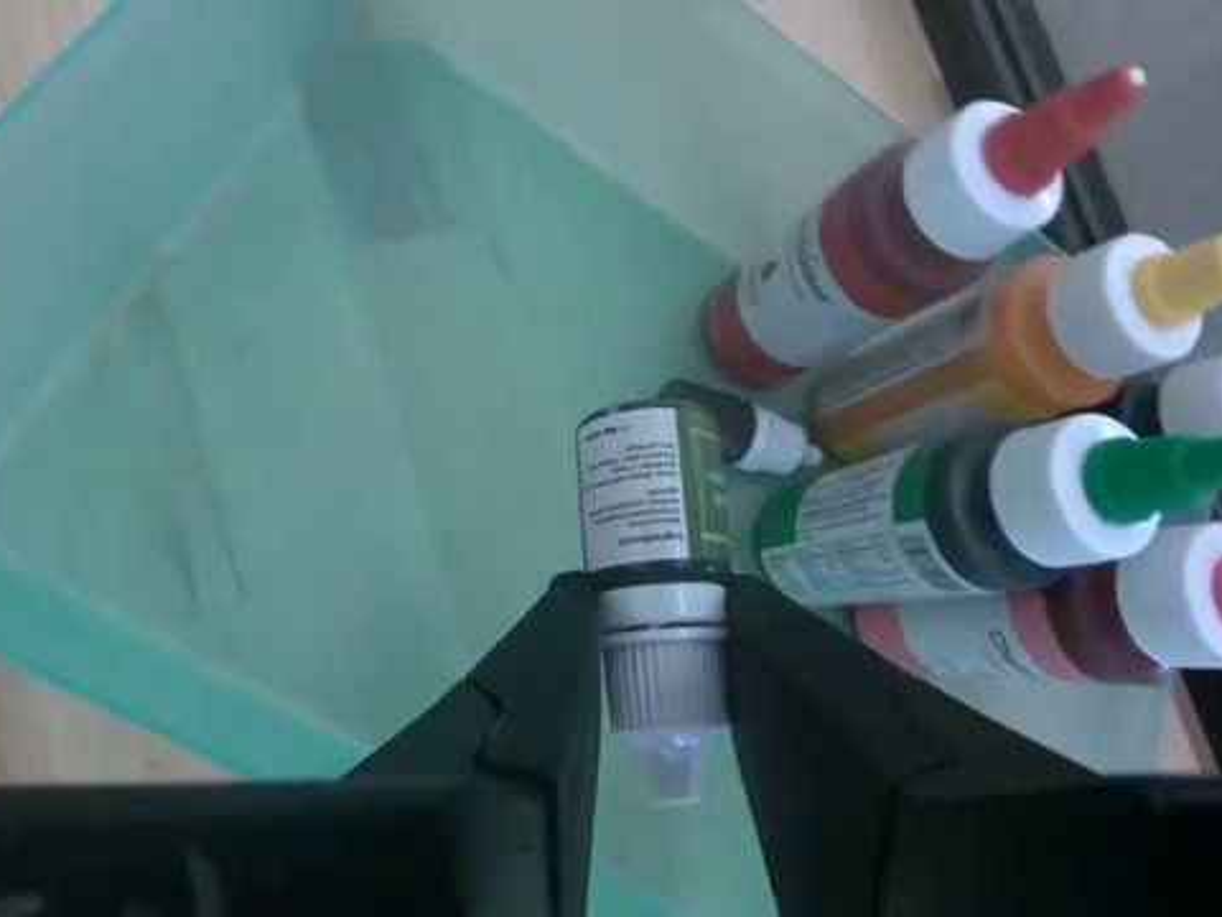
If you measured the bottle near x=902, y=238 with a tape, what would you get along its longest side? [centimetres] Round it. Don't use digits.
Twelve centimetres.
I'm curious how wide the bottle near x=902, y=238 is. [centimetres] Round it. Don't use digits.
Three centimetres.
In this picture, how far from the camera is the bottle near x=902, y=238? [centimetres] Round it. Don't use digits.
Seventeen centimetres.
